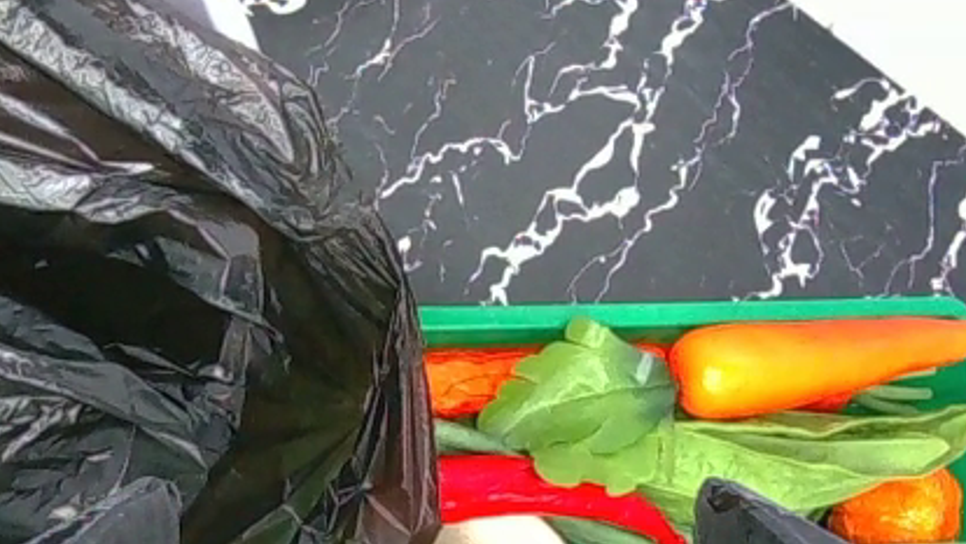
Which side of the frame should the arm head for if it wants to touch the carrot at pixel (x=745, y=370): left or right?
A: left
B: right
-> B
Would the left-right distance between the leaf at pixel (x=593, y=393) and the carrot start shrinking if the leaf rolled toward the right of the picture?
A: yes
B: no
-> A
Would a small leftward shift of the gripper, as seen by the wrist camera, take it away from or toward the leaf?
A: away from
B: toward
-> A
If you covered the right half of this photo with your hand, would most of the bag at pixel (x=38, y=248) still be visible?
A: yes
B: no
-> A
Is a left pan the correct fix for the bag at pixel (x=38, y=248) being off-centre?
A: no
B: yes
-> B
